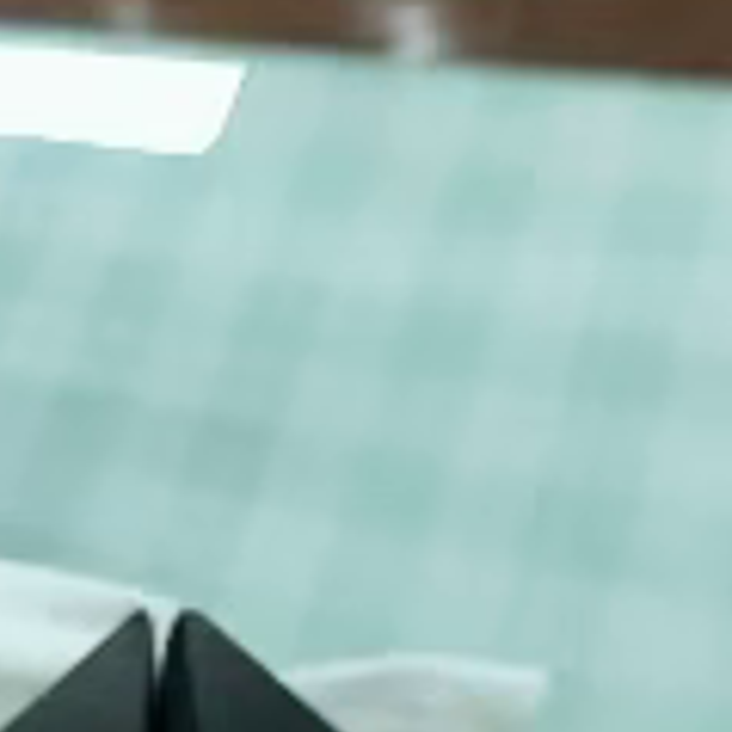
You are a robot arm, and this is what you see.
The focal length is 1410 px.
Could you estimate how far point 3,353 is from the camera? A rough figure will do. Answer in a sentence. Looking through the camera, point 3,353 is about 68 centimetres away.
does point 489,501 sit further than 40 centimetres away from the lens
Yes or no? Yes.
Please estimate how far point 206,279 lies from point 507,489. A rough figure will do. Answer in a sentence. Measured point to point, point 206,279 and point 507,489 are 18 centimetres apart.
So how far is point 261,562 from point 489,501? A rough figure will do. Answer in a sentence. Point 261,562 and point 489,501 are 10 centimetres apart.
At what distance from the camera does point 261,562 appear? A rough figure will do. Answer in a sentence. From the lens, point 261,562 is about 61 centimetres away.
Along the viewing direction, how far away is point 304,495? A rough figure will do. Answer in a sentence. The range from the camera to point 304,495 is 62 centimetres.
